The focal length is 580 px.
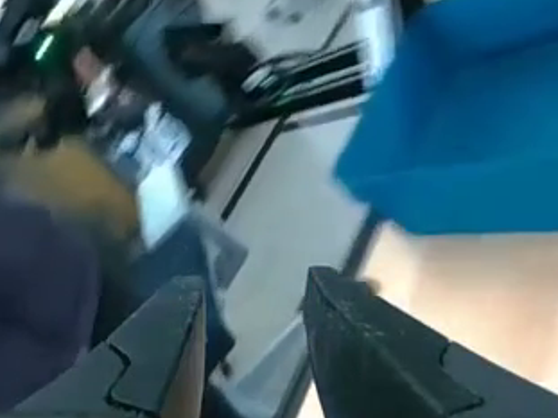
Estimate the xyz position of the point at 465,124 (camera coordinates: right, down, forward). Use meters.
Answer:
(0.134, -0.062, 0.448)

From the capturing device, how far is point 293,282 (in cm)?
174.6

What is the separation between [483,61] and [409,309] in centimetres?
21.7

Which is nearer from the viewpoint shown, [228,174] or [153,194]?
[153,194]

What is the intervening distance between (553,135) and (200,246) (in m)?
0.866

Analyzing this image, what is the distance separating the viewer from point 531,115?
412mm

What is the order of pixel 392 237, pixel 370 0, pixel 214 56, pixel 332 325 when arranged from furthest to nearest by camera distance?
pixel 214 56 → pixel 370 0 → pixel 392 237 → pixel 332 325

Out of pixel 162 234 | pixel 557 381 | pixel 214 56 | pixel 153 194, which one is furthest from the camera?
pixel 153 194

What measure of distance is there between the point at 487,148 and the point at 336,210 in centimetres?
143.3

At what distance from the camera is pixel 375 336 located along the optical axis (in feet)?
0.257

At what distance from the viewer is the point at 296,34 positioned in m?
3.083

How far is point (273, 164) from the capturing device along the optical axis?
2.298 m

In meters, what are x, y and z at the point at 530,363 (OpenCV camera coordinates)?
(0.122, 0.076, 0.310)

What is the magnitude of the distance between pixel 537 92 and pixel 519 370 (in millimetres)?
203

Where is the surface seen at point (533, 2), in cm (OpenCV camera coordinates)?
(17.3, -14.3, 42.4)

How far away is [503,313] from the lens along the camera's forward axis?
1.102 feet

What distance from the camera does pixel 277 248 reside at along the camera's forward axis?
191.8cm

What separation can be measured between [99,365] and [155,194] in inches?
43.18

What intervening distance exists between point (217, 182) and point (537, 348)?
224.9cm

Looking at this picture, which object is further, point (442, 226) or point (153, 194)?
point (153, 194)

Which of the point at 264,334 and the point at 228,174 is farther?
the point at 228,174

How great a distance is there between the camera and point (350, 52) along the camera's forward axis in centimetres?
61.3

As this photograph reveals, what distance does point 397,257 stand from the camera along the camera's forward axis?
411mm
